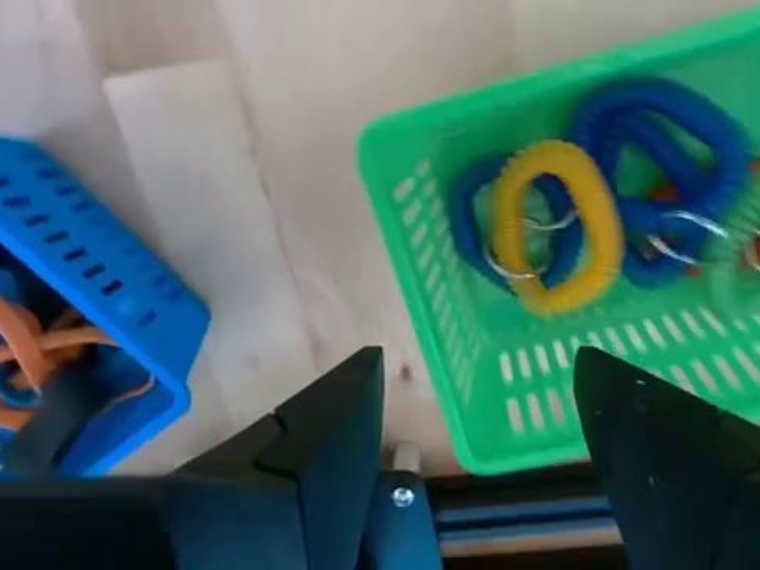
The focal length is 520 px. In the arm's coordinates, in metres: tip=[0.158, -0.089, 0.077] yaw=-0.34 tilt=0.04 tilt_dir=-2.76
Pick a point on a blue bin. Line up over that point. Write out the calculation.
Blue bin: pixel (2, 181)
Spot straight below the gripper: (474, 246)
Error right in the image ≈ -0.147 m
Error up in the image ≈ 0.028 m
Image right, in the arm's axes = (cos(yaw), sin(yaw)) = (cos(-0.34), sin(-0.34)) = (0.943, -0.333)
Image up, in the arm's axes = (-sin(yaw), cos(yaw)) = (0.333, 0.943)
Move = error right · image right + error up · image up = -0.147 · (0.943, -0.333) + 0.028 · (0.333, 0.943) = (-0.129, 0.075) m
New position = tip + move = (0.158, -0.089) + (-0.129, 0.075) = (0.029, -0.014) m
Length of the move = √((-0.129)² + 0.075²) = 0.149 m
Lined up before moving (within 0.02 m)? 0.149 ≥ 0.02, so no
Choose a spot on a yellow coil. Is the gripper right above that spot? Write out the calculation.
Yellow coil: pixel (558, 159)
Spot straight below the gripper: (474, 246)
Error right in the image ≈ 0.024 m
Error up in the image ≈ 0.034 m
Image right, in the arm's axes = (cos(yaw), sin(yaw)) = (cos(-0.34), sin(-0.34)) = (0.943, -0.333)
Image up, in the arm's axes = (-sin(yaw), cos(yaw)) = (0.333, 0.943)
Move = error right · image right + error up · image up = 0.024 · (0.943, -0.333) + 0.034 · (0.333, 0.943) = (0.034, 0.024) m
New position = tip + move = (0.158, -0.089) + (0.034, 0.024) = (0.192, -0.065) m
Length of the move = √(0.034² + 0.024²) = 0.042 m
Lined up (within 0.02 m)? 0.042 ≥ 0.02, so no
